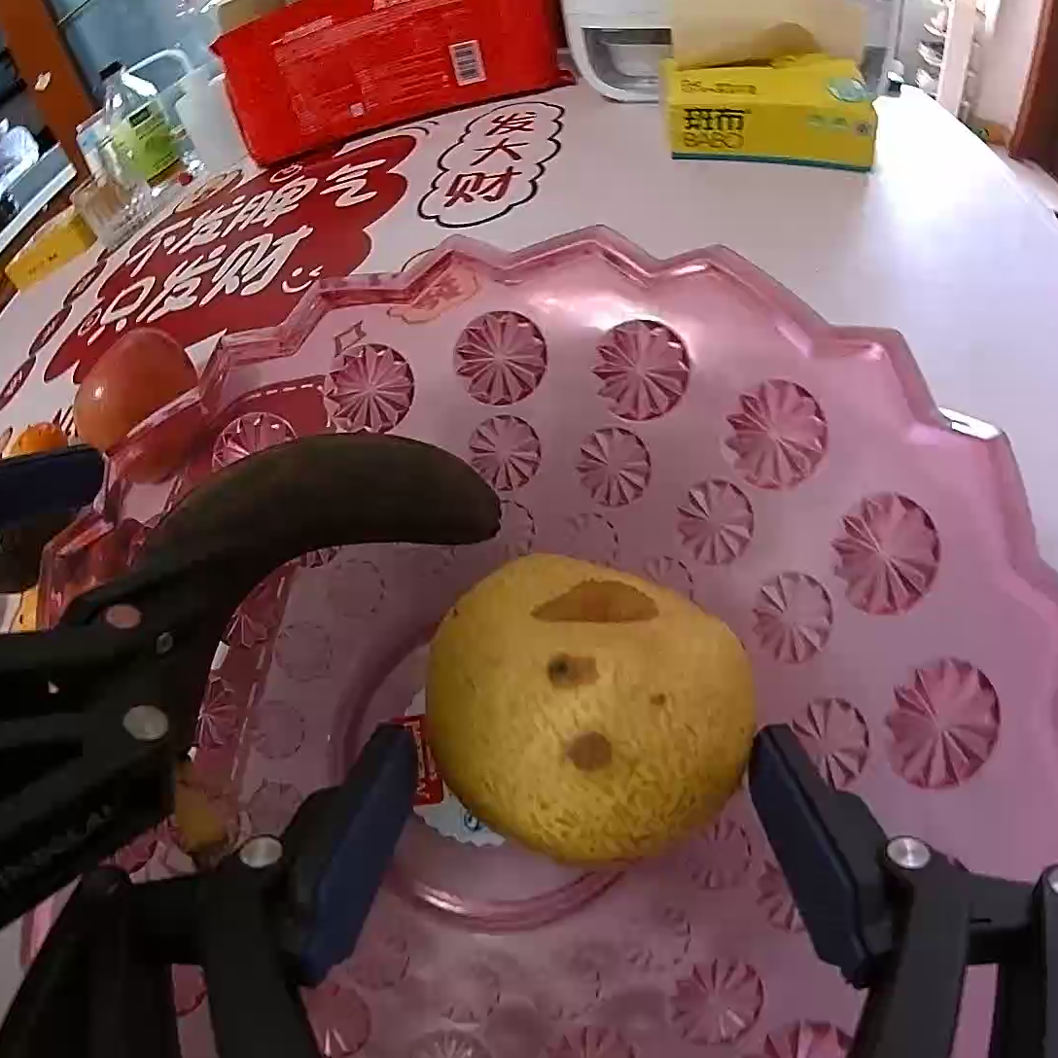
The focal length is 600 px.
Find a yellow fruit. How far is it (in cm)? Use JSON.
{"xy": [588, 703], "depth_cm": 9.3}
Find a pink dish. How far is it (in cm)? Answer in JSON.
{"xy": [669, 422], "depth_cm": 16.4}
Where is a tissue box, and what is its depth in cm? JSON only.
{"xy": [804, 110], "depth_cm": 25.4}
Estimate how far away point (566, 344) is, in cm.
16.7
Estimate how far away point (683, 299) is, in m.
0.151
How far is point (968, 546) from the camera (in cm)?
11.4
